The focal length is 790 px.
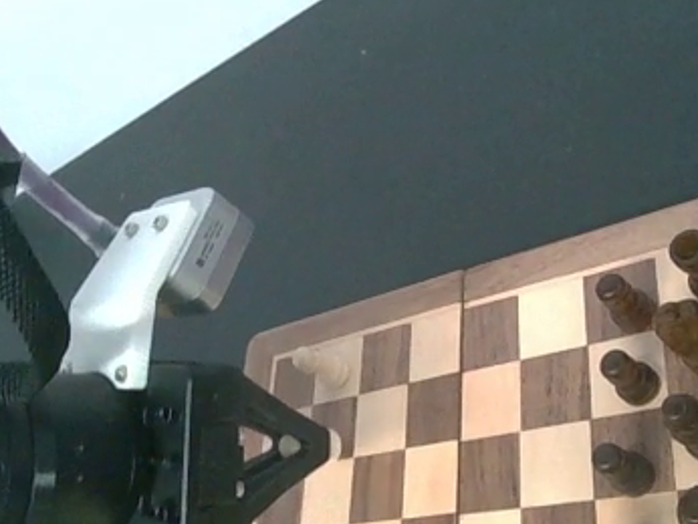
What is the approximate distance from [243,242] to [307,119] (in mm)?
265

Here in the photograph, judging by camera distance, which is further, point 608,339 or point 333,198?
point 333,198

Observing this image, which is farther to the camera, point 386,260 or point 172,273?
point 386,260

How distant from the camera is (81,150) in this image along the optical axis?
2.769ft

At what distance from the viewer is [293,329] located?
423 millimetres

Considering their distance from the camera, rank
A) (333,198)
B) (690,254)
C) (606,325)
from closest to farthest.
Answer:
(690,254)
(606,325)
(333,198)

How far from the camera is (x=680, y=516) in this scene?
0.20 meters

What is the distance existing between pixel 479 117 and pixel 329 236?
0.366 ft

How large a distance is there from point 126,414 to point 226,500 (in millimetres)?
44

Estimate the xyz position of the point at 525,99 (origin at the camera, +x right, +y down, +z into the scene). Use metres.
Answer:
(0.094, -0.085, 0.420)

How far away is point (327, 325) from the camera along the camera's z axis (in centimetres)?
40.6

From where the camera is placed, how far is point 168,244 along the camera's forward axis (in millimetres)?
281

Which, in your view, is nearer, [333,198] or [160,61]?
[333,198]

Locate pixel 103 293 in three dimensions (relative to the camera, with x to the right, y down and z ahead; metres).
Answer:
(-0.087, 0.012, 0.288)

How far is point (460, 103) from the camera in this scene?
1.486 ft

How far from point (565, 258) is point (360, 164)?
0.632 feet

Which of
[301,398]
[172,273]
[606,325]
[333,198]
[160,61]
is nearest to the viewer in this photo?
[172,273]

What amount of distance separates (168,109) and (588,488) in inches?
21.00

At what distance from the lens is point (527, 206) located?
38.6 centimetres

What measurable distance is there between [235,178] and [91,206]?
20.4 centimetres

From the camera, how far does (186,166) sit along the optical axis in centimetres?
63.5

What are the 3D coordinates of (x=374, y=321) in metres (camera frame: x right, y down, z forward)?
(0.013, 0.029, 0.384)

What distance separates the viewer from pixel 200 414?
0.840 feet
